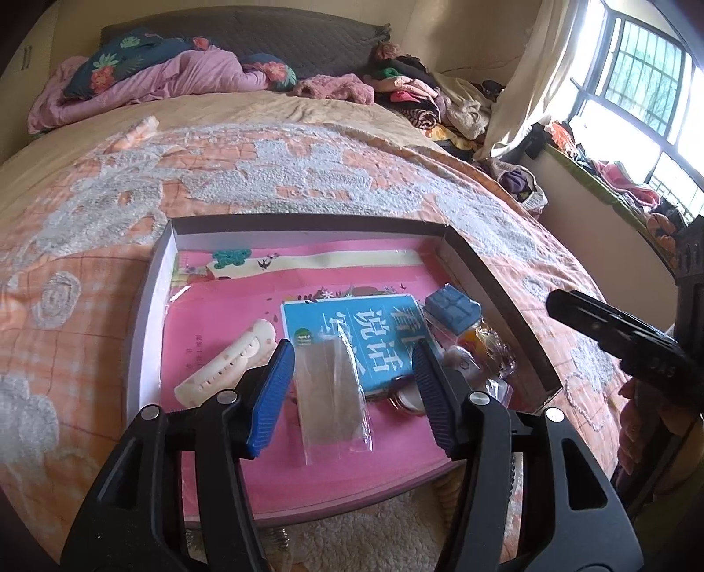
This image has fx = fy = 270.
Question: i need the depth for the spot at pixel (228, 288)
[m]
Answer: About 0.205 m

Question: distance camera the spot at pixel (505, 72)
[m]
Answer: About 1.323 m

Question: How far back from the lens is the spot at pixel (393, 341) in m?
Answer: About 0.208 m

Question: Give me the range from the camera to the spot at pixel (170, 82). [m]
Answer: About 0.774 m

